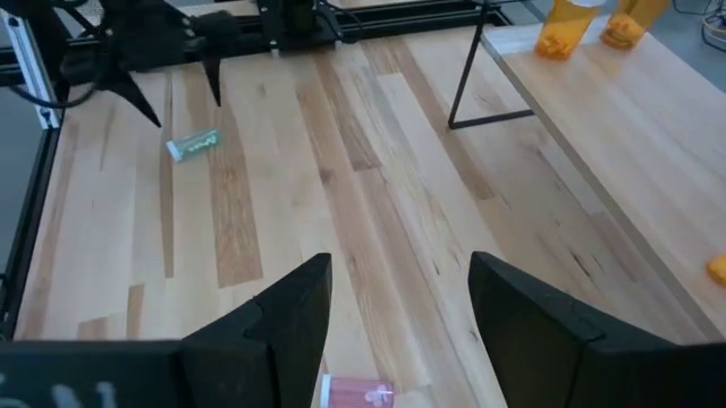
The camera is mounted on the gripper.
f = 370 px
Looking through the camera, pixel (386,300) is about 0.38 m away.
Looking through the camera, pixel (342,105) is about 0.55 m away.
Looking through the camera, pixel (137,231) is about 0.41 m away.
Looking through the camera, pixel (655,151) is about 0.31 m away.
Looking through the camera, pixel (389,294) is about 0.38 m away.
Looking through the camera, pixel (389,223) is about 0.43 m away.
